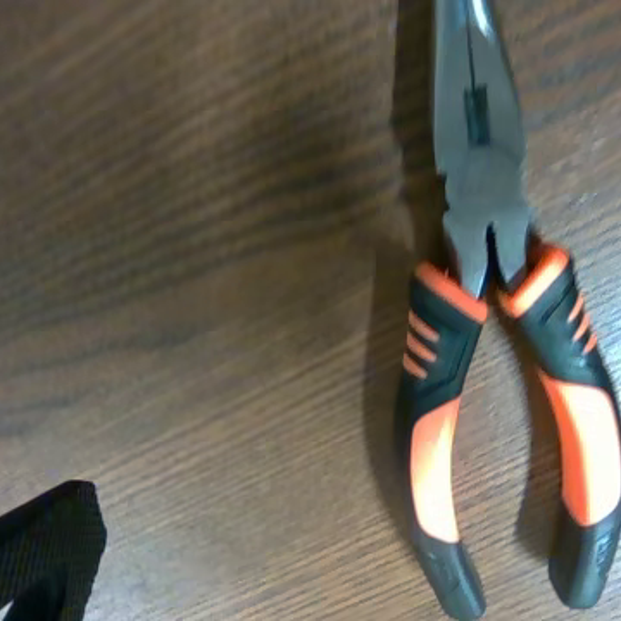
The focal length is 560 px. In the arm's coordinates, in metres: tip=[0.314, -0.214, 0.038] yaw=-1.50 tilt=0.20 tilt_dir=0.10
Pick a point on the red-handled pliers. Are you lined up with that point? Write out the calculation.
Red-handled pliers: pixel (476, 114)
Spot straight below the gripper: (372, 402)
Gap right in the picture ~ 0.022 m
Gap up in the picture ~ 0.069 m
Picture right, in the arm's axes = (cos(yaw), sin(yaw)) = (cos(-1.50), sin(-1.50)) = (0.071, -0.997)
Picture up, in the arm's axes = (-sin(yaw), cos(yaw)) = (0.997, 0.071)
Move = gap right * picture right + gap up * picture up = 0.022 * (0.071, -0.997) + 0.069 * (0.997, 0.071) = (0.070, -0.017) m
New position = tip + move = (0.314, -0.214) + (0.070, -0.017) = (0.384, -0.231) m
Length of the move = sqrt(0.070**2 + (-0.017)**2) = 0.072 m
Lined up (within 0.02 m)? 0.072 >= 0.02, so no
